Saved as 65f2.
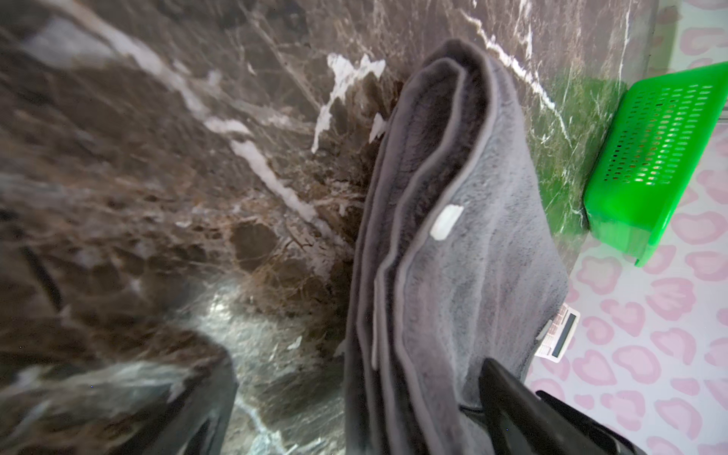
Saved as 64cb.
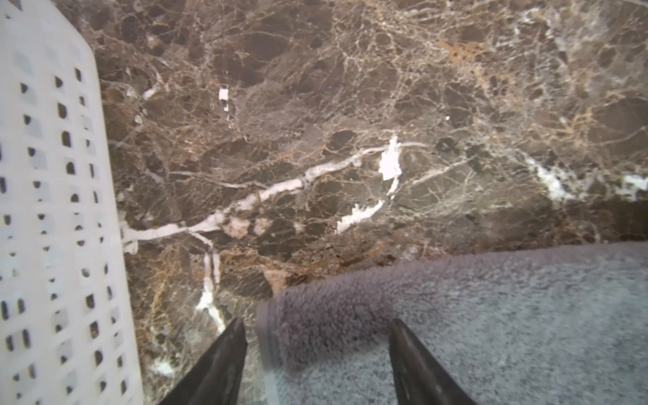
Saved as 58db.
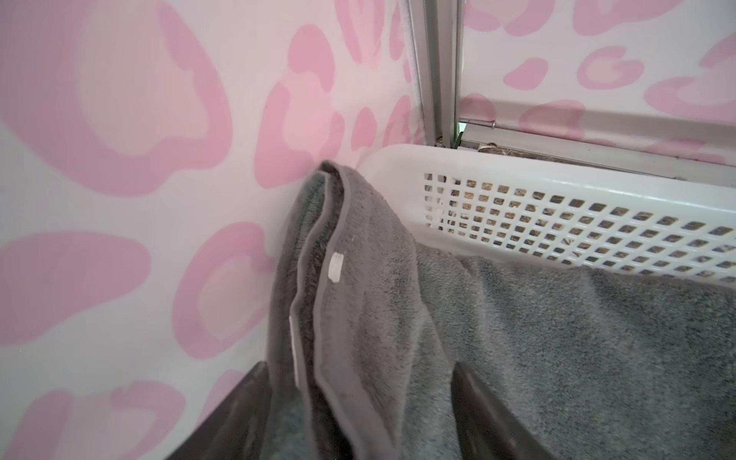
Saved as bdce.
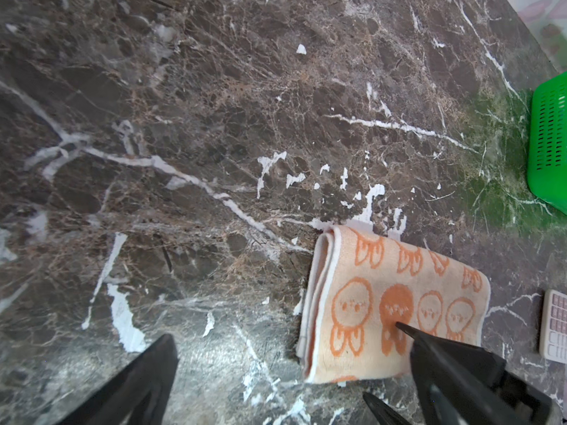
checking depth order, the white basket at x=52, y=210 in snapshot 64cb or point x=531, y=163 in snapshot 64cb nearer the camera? The white basket at x=52, y=210 in snapshot 64cb
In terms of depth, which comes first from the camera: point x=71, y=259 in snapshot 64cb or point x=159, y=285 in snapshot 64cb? Point x=71, y=259 in snapshot 64cb
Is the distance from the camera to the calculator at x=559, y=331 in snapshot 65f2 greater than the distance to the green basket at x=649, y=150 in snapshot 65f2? Yep
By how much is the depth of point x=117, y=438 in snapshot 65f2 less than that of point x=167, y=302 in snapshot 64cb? 46 millimeters
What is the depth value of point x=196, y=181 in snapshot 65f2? ~73 millimeters
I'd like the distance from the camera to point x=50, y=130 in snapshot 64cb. ~96 millimeters
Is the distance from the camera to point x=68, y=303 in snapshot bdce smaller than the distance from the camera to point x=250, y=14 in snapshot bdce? Yep
